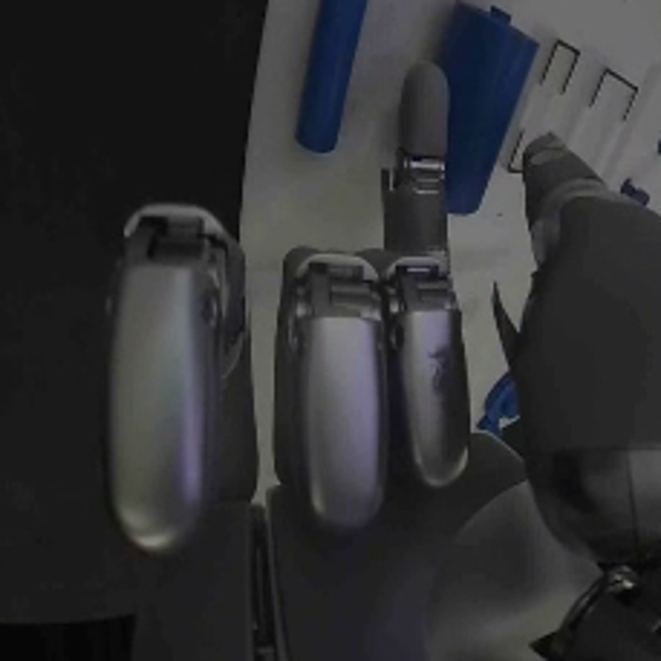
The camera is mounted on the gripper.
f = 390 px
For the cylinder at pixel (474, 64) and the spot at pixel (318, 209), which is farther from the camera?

the spot at pixel (318, 209)

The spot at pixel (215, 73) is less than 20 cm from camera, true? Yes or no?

yes

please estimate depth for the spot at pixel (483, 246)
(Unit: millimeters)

204 mm

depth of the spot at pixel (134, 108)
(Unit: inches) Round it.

4 in

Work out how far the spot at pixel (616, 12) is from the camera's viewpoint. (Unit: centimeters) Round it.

13 cm

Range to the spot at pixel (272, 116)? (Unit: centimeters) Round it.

13 cm

